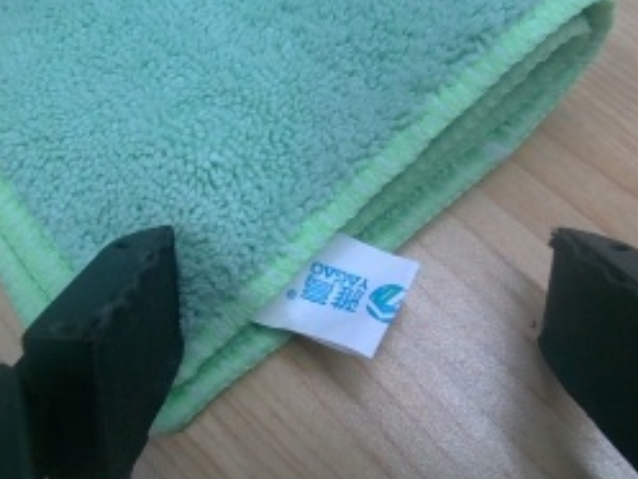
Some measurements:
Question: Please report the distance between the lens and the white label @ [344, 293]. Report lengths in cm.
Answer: 8.9

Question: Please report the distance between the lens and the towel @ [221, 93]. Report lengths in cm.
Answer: 9.8

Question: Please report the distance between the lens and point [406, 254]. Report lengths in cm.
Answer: 10.8

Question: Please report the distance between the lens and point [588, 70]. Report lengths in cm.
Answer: 13.1

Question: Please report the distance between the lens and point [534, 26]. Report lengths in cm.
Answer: 8.7

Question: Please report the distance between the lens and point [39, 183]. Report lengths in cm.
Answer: 10.0

